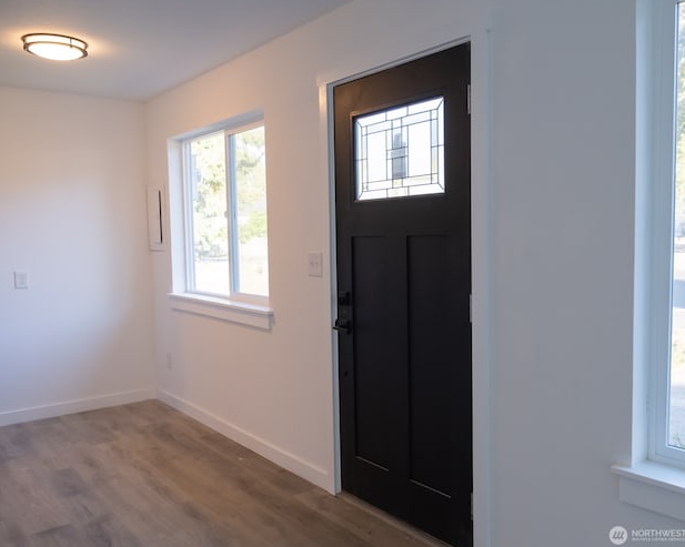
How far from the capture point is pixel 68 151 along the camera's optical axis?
439 cm

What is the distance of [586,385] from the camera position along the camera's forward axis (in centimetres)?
186

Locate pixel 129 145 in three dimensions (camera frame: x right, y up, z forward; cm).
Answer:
(-178, 107, 467)

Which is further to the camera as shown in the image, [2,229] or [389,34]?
[2,229]

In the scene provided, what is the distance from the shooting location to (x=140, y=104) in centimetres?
470

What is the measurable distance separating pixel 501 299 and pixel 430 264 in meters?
0.39

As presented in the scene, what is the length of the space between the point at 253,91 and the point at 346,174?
1.06 meters

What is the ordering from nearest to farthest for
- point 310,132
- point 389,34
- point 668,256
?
point 668,256 → point 389,34 → point 310,132

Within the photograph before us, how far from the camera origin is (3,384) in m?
4.19

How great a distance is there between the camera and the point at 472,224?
2166 millimetres

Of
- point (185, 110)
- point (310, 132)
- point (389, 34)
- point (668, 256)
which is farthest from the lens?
point (185, 110)

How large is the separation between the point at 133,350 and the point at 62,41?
256cm

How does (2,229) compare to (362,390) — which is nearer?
(362,390)

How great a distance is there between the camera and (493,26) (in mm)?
2052

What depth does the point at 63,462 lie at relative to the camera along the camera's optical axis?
3.47 meters

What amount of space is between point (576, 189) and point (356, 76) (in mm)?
1259

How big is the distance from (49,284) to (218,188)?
1562 millimetres

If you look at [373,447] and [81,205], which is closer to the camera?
[373,447]

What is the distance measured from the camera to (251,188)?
3708 millimetres

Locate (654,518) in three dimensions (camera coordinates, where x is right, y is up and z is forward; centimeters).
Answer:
(95, -75, 170)

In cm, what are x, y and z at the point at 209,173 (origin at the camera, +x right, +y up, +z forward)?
(-100, 75, 421)

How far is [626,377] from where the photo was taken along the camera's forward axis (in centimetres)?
176

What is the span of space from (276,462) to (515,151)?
2.31m
